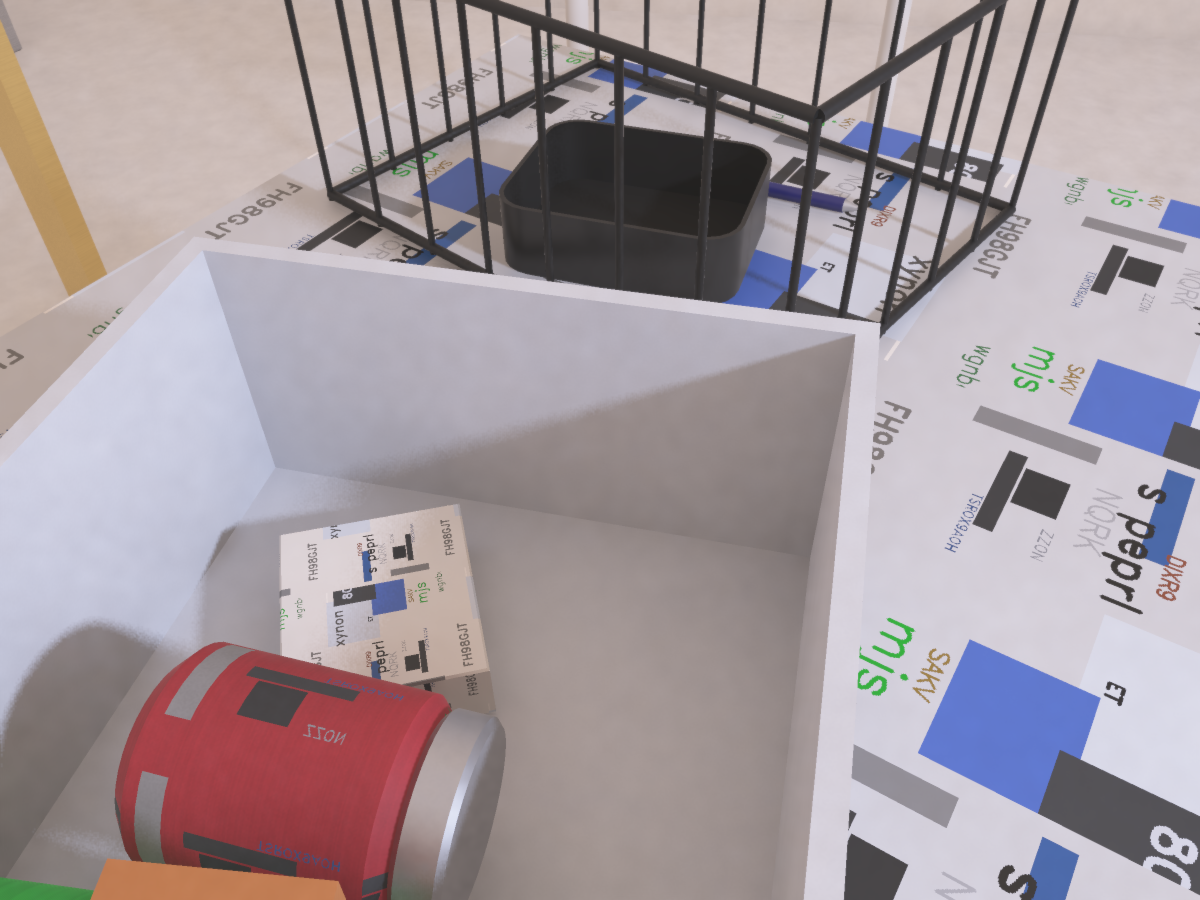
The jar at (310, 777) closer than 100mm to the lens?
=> nope
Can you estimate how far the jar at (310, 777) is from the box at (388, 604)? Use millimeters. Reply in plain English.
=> Looks like 113mm.
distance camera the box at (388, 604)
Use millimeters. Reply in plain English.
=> Roughly 374mm.
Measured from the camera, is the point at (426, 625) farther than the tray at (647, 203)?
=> nope
